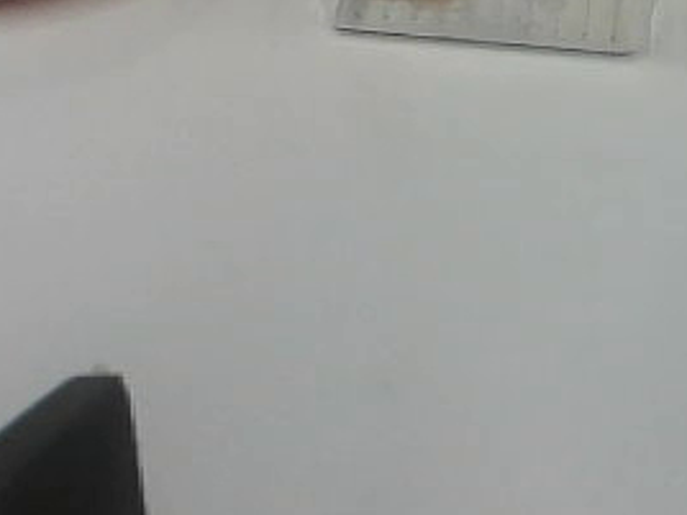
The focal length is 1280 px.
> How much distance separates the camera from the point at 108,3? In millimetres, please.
495 millimetres
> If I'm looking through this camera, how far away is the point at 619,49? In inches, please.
17.9 inches
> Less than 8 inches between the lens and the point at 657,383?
No
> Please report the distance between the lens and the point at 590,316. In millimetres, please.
397 millimetres
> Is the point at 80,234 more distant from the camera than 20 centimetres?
Yes
